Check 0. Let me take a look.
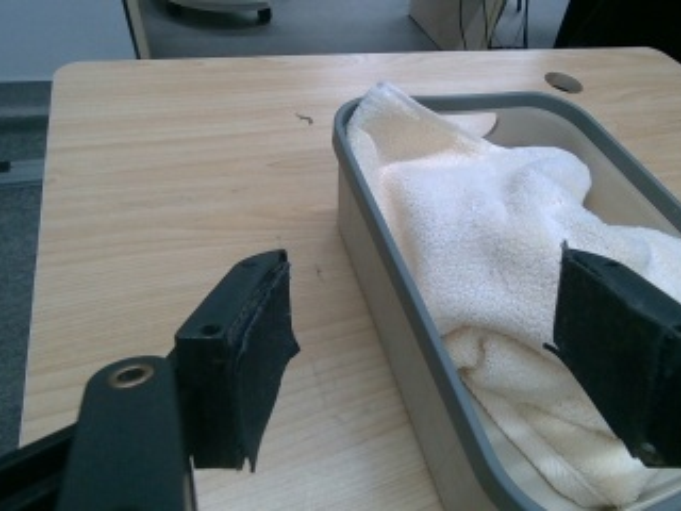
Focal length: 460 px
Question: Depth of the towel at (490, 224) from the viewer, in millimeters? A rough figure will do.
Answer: roughly 227 mm

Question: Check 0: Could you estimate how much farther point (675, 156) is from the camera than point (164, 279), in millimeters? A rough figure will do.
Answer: roughly 165 mm

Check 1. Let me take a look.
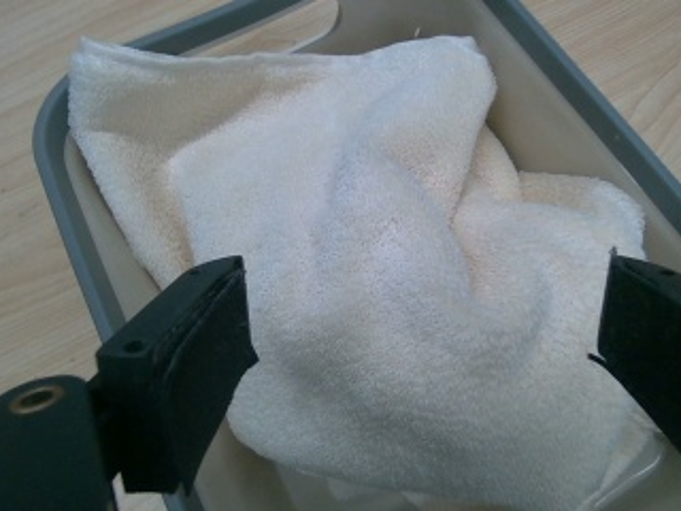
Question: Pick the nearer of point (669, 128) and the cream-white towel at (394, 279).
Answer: the cream-white towel at (394, 279)

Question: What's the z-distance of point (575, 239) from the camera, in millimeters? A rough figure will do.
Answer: roughly 142 mm

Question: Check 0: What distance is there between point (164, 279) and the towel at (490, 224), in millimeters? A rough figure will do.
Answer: roughly 205 mm

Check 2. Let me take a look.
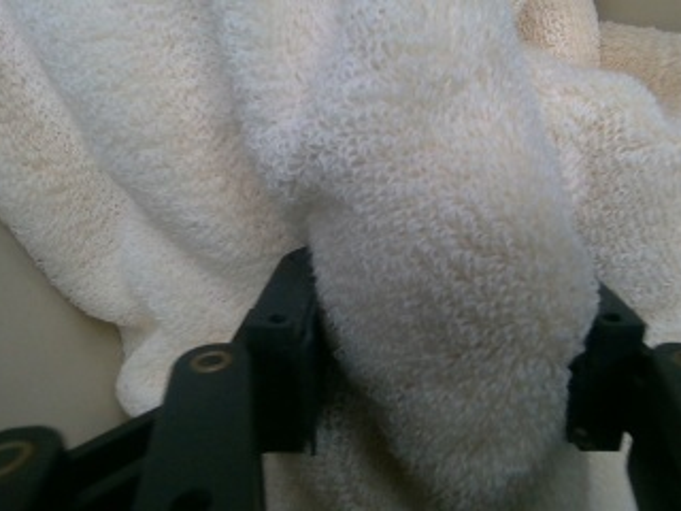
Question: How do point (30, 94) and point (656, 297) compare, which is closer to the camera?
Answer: point (656, 297)

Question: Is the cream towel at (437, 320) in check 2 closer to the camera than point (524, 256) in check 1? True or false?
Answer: true

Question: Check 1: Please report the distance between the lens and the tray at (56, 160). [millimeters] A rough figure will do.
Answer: roughly 178 mm

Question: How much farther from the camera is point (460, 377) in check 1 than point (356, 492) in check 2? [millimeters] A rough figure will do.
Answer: 31 mm

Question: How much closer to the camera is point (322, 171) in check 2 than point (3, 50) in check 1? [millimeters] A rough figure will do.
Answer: 236 mm

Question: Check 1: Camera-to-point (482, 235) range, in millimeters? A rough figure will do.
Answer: roughly 151 mm

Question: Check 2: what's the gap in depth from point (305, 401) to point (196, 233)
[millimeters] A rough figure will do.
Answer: roughly 44 mm

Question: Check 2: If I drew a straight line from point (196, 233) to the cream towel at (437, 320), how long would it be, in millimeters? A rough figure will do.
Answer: roughly 73 mm

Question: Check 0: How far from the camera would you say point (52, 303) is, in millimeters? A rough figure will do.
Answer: roughly 286 mm

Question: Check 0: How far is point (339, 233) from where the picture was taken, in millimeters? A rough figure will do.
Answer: roughly 347 mm

